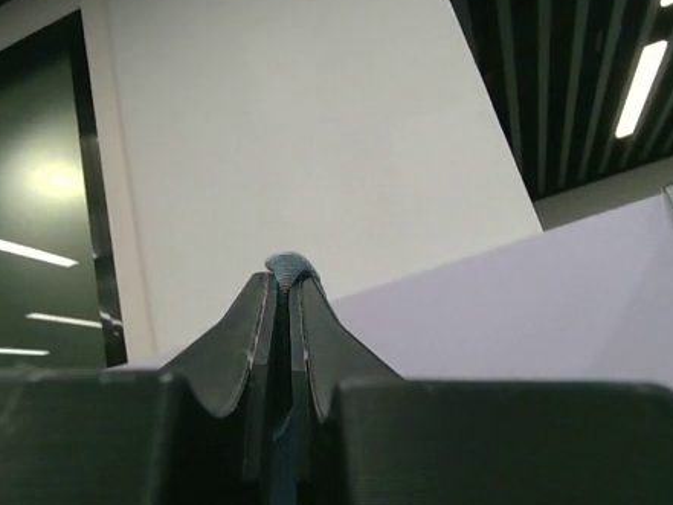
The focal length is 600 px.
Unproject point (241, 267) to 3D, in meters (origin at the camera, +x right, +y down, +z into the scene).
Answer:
(-0.184, 0.029, 1.153)

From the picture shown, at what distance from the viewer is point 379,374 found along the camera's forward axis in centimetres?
8.7

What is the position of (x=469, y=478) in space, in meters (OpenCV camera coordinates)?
(0.007, 0.012, 0.032)

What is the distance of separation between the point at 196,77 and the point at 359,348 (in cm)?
128.2

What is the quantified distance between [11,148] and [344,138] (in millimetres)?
938

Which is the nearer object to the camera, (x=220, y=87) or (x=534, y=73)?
(x=220, y=87)

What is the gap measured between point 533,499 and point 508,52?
3061 mm

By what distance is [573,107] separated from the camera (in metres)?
3.410

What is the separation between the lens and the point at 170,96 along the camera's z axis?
1.284 meters

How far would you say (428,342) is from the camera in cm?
90.9

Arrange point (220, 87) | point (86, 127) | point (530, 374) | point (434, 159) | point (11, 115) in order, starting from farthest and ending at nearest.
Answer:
point (11, 115) → point (86, 127) → point (220, 87) → point (434, 159) → point (530, 374)

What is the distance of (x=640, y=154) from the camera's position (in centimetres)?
399.3

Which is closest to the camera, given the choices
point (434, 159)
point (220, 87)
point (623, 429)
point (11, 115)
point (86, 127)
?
point (623, 429)

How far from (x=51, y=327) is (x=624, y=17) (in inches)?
105.51

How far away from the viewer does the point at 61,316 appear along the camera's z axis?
1329 millimetres

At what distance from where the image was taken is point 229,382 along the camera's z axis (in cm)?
8.2

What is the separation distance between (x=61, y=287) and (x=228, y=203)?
48.1cm

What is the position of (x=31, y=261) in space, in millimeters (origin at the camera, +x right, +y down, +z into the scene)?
(-742, 23, 1401)

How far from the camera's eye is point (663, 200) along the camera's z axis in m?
0.851

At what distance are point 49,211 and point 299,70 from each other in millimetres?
713

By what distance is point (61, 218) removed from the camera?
138.6 centimetres

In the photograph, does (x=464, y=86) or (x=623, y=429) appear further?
(x=464, y=86)
